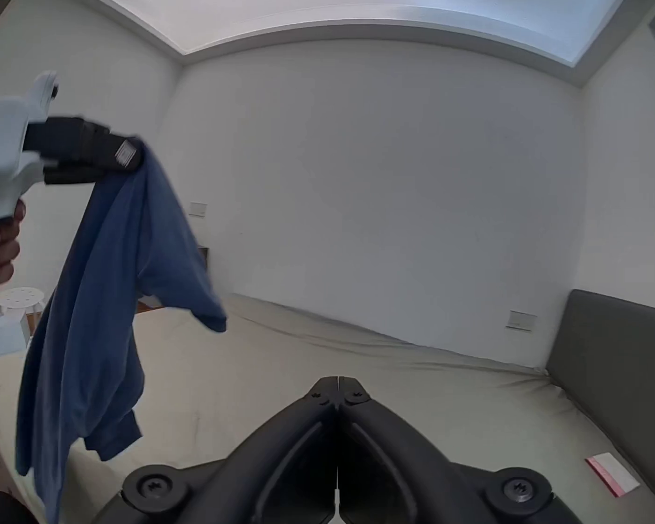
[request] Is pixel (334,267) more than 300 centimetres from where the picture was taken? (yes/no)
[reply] no
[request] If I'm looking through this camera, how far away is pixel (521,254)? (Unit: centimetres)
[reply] 117.1 centimetres
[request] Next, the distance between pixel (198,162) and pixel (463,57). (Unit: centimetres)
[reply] 196.8 centimetres
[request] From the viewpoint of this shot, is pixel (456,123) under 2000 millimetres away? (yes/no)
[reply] yes
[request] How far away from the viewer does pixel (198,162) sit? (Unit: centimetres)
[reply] 175.5 centimetres
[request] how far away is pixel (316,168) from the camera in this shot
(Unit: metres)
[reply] 1.492 metres
